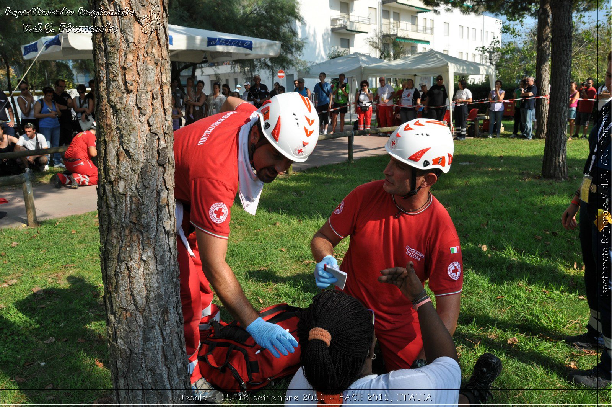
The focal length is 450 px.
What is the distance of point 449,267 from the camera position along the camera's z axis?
2.67 meters

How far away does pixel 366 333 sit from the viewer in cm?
201

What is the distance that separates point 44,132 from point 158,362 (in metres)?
11.5

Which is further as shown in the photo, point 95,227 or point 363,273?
point 95,227

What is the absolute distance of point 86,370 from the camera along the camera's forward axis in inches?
130

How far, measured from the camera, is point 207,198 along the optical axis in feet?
8.28

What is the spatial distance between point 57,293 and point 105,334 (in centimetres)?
108

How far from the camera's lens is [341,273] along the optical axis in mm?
2529

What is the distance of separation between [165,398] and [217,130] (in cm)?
159

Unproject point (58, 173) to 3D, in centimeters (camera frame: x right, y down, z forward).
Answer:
(-529, -65, 960)

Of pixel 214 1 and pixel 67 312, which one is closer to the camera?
pixel 67 312

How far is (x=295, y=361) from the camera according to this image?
3191 millimetres

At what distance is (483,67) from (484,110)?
16.5 feet

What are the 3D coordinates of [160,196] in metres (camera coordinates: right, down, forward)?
(-0.72, -0.03, 2.21)

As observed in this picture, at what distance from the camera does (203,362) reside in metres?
3.13

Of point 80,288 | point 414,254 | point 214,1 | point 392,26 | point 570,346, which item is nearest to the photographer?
point 414,254

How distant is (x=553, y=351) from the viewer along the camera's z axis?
3.48m

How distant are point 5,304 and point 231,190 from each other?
3135 mm

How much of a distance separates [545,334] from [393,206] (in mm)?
1941

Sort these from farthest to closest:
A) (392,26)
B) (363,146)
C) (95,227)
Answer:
(392,26) → (363,146) → (95,227)

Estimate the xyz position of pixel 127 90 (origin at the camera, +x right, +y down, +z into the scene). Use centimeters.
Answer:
(-81, -51, 203)

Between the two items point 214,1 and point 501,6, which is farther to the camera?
point 214,1

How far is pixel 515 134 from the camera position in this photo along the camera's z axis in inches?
623
